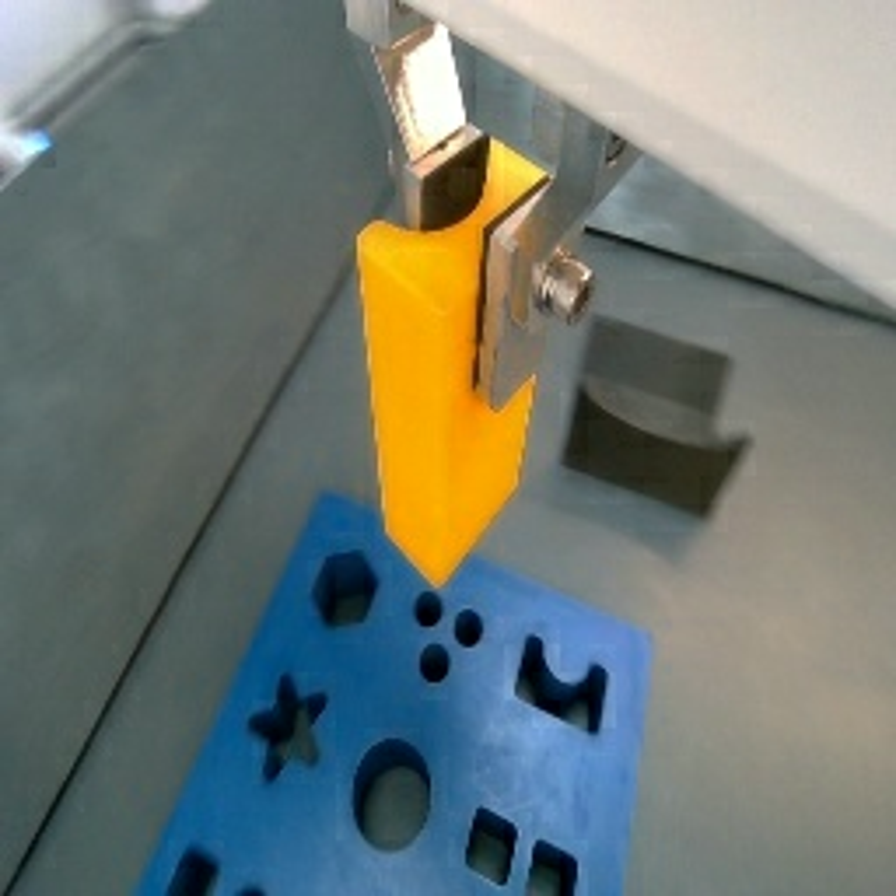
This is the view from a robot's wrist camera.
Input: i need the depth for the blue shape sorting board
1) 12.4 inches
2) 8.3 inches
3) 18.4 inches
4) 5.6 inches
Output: 1
